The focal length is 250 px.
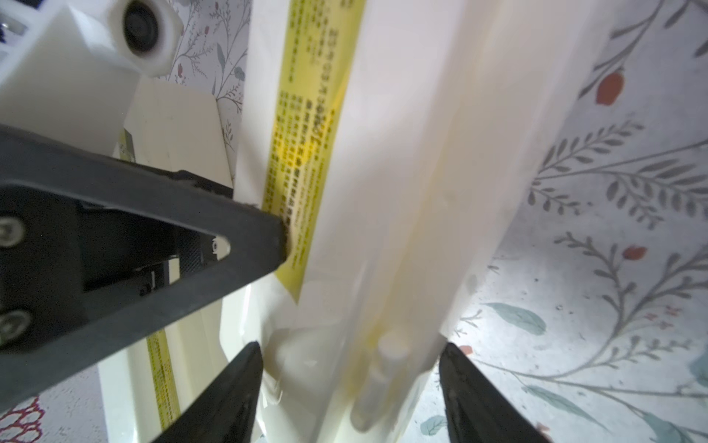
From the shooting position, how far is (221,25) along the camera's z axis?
0.811ft

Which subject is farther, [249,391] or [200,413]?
[249,391]

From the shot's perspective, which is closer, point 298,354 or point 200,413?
point 200,413

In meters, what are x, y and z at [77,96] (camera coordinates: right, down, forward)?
(-0.109, -0.045, 0.099)

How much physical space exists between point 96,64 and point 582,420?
0.254 meters

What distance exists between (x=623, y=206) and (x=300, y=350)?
0.134 metres

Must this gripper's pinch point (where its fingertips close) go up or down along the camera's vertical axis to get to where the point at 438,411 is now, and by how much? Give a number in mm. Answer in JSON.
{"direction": "down", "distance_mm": 63}

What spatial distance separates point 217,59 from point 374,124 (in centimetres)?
28.0

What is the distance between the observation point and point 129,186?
6.3 centimetres

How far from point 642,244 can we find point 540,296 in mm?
40

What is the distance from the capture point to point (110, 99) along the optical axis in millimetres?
106

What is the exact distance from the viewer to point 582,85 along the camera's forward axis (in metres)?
0.099

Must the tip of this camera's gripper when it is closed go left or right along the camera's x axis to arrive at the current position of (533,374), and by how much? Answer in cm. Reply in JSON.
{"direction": "right", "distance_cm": 9.1}

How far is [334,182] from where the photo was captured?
0.219 feet

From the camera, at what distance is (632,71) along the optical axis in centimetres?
9.2

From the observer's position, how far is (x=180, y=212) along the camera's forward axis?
6.8 cm

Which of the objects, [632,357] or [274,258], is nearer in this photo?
[274,258]

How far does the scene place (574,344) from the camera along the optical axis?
0.368ft

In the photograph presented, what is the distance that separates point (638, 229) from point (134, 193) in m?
0.171

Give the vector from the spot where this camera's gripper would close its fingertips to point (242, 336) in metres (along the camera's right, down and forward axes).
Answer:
(-0.049, -0.002, 0.014)

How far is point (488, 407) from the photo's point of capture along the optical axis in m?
0.065

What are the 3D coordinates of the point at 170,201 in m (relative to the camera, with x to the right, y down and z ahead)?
(-0.049, -0.004, 0.067)

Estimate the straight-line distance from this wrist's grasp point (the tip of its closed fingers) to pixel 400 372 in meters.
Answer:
0.023

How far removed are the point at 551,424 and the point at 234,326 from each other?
160 mm

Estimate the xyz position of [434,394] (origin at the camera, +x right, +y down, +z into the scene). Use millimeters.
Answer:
(53, 104, 156)
